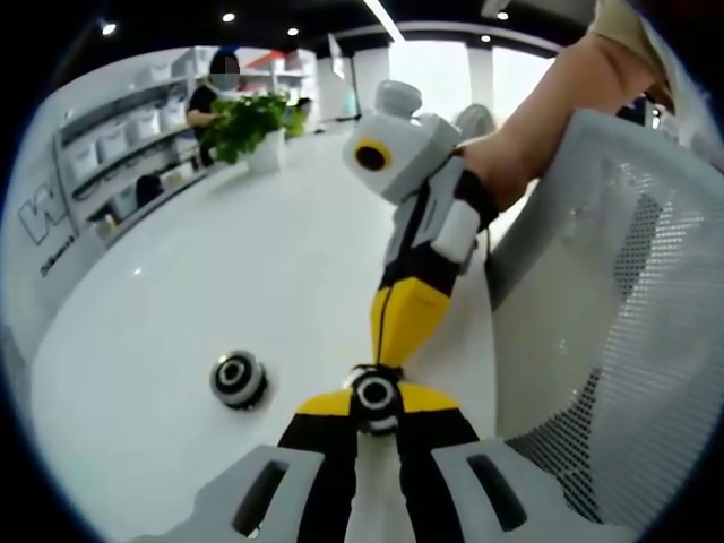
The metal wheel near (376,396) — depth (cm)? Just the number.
12.1
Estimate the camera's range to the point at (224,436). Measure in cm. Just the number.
11.4
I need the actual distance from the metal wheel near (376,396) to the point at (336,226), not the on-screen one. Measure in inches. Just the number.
9.4
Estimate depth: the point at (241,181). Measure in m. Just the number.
0.665
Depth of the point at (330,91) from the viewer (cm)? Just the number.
376.8
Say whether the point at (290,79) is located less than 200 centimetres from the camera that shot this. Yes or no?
No
